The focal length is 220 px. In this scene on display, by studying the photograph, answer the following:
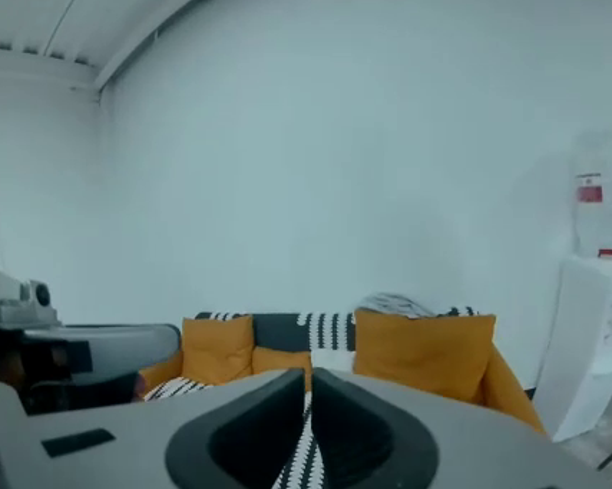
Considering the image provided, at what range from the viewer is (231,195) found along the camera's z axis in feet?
3.473

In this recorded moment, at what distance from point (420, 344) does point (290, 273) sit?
0.634m

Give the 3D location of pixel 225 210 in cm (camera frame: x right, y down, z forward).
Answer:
(-41.5, -18.1, 108.2)

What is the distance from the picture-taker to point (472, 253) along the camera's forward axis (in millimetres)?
737

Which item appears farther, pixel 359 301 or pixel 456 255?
pixel 359 301

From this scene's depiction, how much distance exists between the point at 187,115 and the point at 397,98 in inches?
44.18

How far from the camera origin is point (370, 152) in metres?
0.819

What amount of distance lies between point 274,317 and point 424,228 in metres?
0.813

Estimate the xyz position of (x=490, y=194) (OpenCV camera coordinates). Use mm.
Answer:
(714, -206, 682)

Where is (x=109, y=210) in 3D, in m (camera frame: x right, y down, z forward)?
(-1.682, -0.322, 1.483)

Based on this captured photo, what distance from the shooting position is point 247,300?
1120 millimetres

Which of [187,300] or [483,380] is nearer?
[483,380]

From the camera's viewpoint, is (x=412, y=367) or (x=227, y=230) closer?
(x=412, y=367)

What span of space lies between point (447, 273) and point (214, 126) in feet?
4.324

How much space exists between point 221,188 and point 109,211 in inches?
51.82

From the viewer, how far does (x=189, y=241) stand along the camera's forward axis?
1.198 m

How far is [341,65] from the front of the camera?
789mm

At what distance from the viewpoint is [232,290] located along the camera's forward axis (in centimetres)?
114.3

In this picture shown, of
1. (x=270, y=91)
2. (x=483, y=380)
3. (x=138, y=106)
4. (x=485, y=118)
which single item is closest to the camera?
(x=483, y=380)

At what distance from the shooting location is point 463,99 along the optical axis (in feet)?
2.155

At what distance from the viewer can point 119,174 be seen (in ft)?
4.536

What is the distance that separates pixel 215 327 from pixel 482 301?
1.268 metres

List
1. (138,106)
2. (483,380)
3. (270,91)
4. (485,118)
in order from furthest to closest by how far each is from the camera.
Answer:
(138,106) > (270,91) > (485,118) > (483,380)
